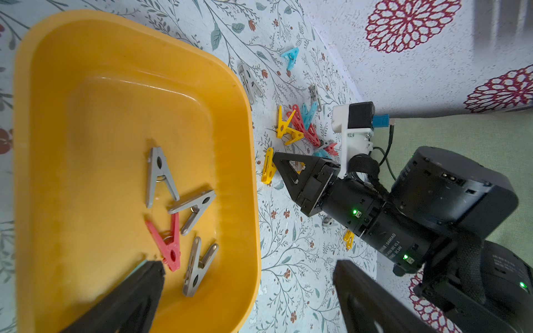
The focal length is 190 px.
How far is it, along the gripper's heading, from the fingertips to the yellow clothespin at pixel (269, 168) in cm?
19.9
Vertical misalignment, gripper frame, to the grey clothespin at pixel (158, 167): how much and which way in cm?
up by 0.2
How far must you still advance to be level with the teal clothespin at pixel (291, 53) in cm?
36.8
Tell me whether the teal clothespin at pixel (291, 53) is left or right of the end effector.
right
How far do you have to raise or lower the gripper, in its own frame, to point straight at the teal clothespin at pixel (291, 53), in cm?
up by 10.7
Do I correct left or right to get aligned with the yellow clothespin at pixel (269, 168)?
right
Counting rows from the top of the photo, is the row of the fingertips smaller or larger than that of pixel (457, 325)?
smaller
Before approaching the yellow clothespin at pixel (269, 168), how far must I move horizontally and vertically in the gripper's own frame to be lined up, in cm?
right by 2.6; down by 4.9
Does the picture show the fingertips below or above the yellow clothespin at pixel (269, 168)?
below
